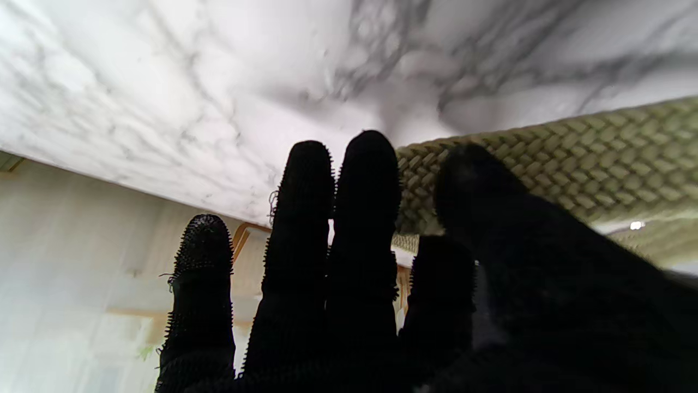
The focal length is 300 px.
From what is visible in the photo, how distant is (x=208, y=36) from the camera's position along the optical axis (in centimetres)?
11.5

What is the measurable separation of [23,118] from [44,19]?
0.188 meters

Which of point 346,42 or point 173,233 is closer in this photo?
point 346,42

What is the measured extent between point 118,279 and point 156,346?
0.120 m

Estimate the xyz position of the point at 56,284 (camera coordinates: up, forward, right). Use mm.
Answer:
(-117, 406, -394)

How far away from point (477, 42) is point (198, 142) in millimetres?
197

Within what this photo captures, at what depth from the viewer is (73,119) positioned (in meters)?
0.225

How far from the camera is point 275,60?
121 millimetres

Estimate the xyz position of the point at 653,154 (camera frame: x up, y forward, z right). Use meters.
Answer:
(0.012, 0.075, 0.080)

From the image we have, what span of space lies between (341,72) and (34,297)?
1.717 ft

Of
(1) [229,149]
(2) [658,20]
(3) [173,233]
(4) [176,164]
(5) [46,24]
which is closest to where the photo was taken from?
(2) [658,20]

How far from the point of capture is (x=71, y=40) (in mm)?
132

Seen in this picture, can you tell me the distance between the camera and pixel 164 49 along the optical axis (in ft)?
0.416

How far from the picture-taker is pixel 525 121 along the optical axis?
0.125m

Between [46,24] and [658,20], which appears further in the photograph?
[46,24]

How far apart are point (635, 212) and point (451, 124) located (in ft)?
0.252

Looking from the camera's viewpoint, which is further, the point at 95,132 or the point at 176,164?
the point at 176,164

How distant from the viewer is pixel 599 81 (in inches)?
3.86

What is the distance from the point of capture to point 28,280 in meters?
0.391

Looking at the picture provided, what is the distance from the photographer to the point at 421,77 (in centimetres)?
11.3

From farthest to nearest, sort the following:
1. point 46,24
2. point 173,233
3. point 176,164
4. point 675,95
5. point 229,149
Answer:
point 173,233 → point 176,164 → point 229,149 → point 46,24 → point 675,95

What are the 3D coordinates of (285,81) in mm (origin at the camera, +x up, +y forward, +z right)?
(52, 132, -25)

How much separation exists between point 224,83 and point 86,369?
19.23 inches
